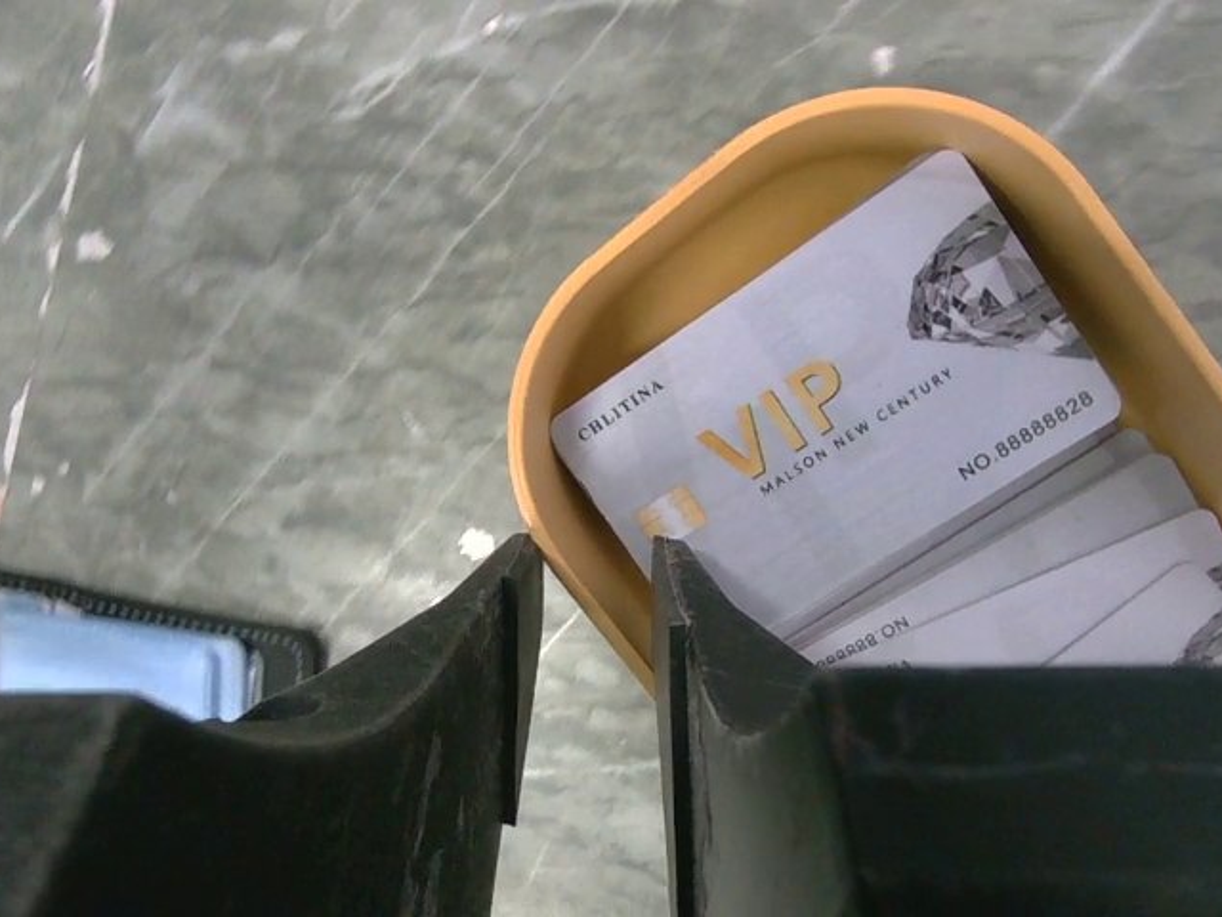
The span of the pale VIP credit card @ (884, 386) from edge to edge is 2 inches.
The camera is separated from the orange tray by 6 inches.
The pale VIP credit card @ (884, 386) appears at a camera distance of 6 inches.
Judging from the image, the pale VIP credit card @ (884, 386) is about 3 inches long.
